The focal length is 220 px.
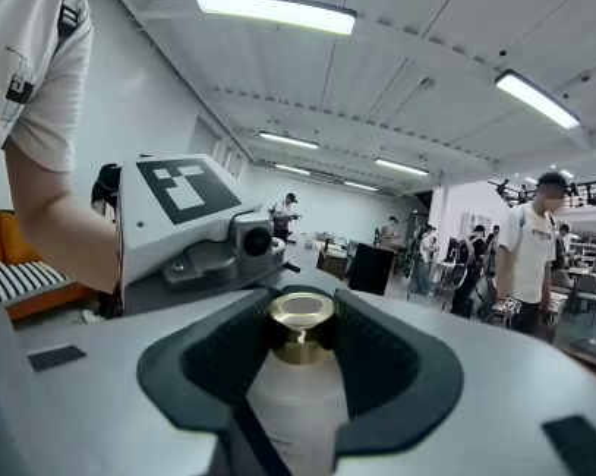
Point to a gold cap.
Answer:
(302, 314)

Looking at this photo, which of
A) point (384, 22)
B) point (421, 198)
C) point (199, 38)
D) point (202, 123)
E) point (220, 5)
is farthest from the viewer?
point (421, 198)

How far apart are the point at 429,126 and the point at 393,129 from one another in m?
0.618

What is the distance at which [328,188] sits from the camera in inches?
186.35

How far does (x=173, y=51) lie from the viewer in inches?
75.41

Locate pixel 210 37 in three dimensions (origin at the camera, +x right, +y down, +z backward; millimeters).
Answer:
(-1050, -2197, -1747)

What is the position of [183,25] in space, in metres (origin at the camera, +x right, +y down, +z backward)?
(-1.325, -2.234, -1.557)

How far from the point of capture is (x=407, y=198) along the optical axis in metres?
4.660

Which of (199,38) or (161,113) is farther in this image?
(161,113)

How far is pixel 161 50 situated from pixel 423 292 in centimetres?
616.0

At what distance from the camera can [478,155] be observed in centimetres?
319.0

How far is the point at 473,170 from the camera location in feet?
12.236

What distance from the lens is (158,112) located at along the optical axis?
2456mm

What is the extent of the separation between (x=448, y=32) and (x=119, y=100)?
3377mm

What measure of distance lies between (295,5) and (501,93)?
7.615 feet

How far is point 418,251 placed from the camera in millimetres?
4391

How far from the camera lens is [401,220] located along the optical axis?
472.6 cm

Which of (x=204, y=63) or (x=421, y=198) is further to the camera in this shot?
(x=421, y=198)
